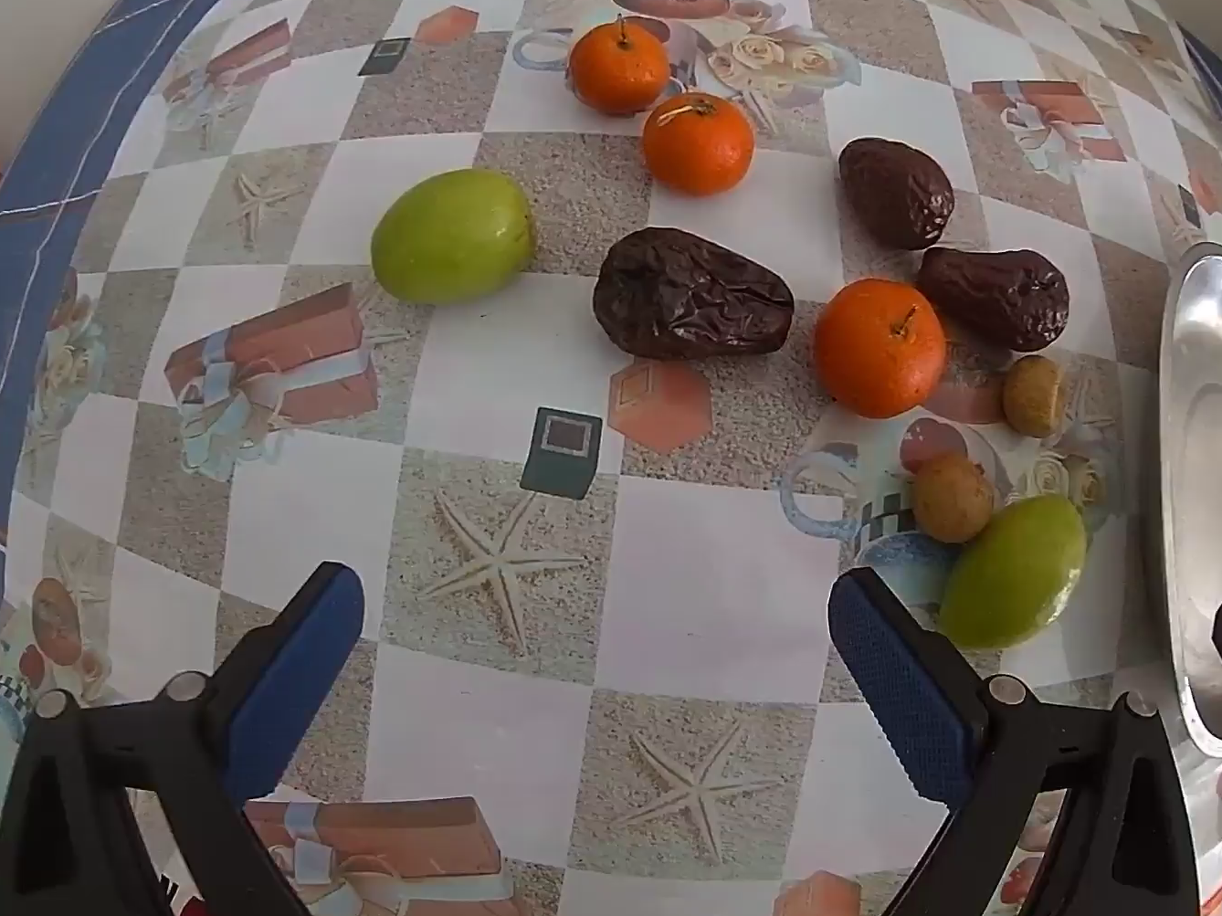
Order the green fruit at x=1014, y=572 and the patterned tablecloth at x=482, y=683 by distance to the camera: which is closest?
the green fruit
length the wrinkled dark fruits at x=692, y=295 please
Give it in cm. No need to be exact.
around 6 centimeters
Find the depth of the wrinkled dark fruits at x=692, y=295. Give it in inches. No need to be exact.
around 6 inches
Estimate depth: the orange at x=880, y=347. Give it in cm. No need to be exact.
around 13 centimeters
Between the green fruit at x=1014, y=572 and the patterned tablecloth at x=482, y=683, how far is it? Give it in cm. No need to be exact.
around 15 centimeters
